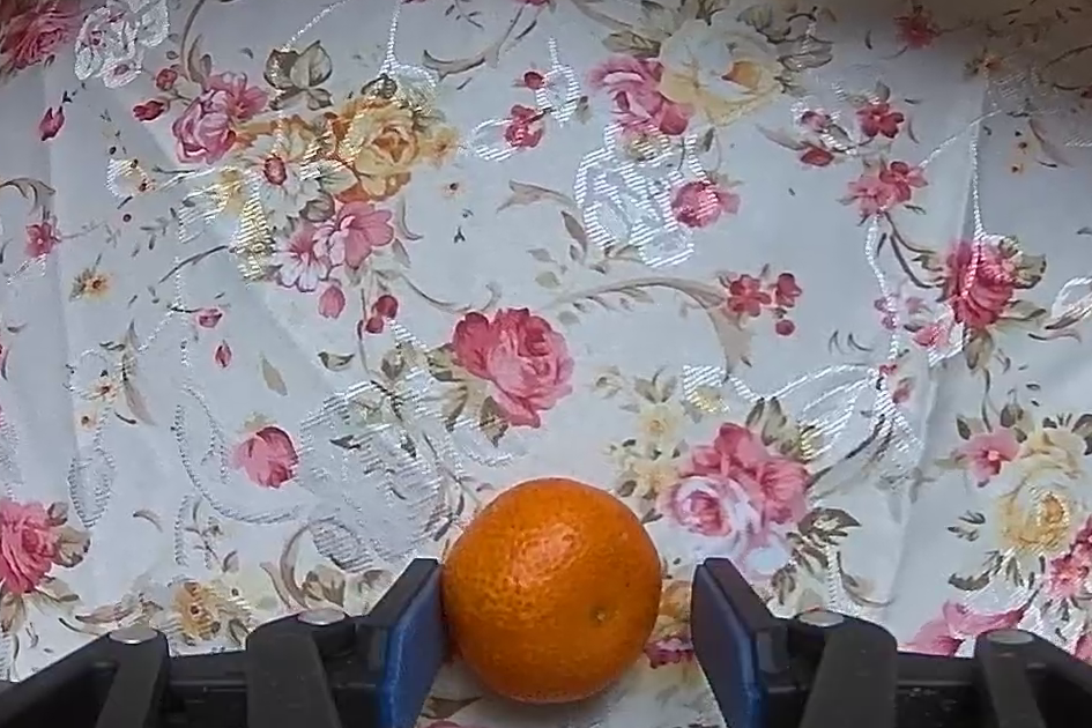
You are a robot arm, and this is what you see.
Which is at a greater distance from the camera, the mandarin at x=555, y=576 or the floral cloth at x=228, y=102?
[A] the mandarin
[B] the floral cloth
B
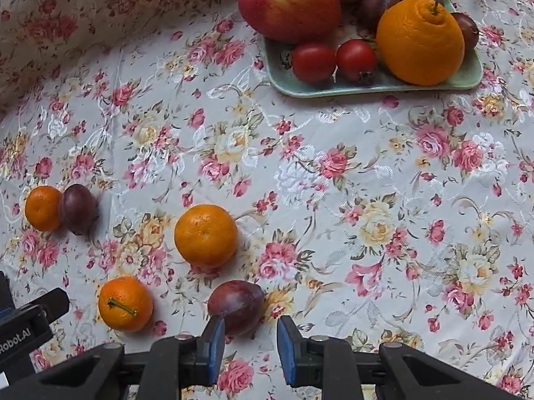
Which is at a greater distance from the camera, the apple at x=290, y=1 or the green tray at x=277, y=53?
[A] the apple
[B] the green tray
B
